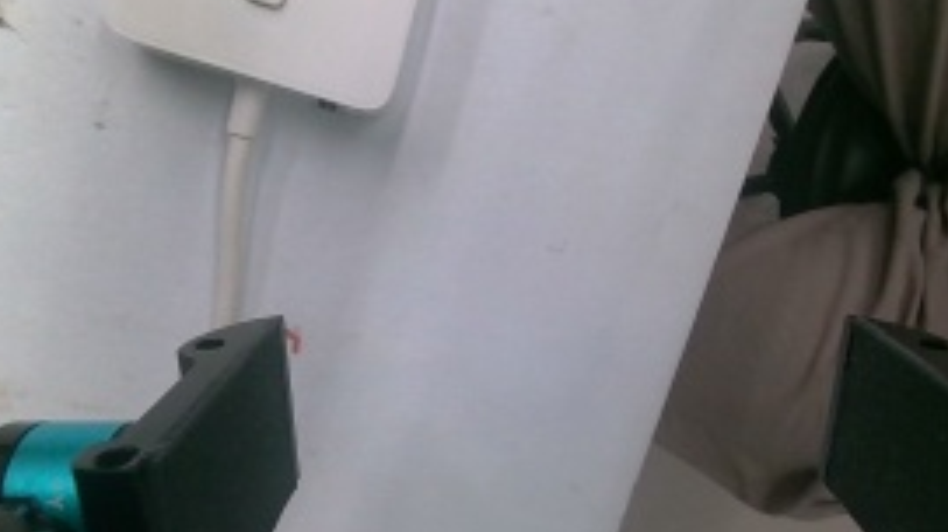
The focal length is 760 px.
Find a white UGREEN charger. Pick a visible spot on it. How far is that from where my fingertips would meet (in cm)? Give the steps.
Where the fingertips would meet: pixel (562, 400), depth ≈ 11.2 cm
White UGREEN charger: pixel (278, 8), depth ≈ 21.9 cm
Forward = object depth − fingertip depth = 21.9 − 11.2 = 10.7 cm
Right of the fingertips ≈ -7.2 cm
Down from the fingertips ≈ -10.7 cm
Distance = √(forward² + right² + down²) = √(10.7² + (-7.2)² + (-10.7)²) = 16.8 cm
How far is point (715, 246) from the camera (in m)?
0.286
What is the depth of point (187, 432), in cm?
7.7
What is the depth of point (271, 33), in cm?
22.1
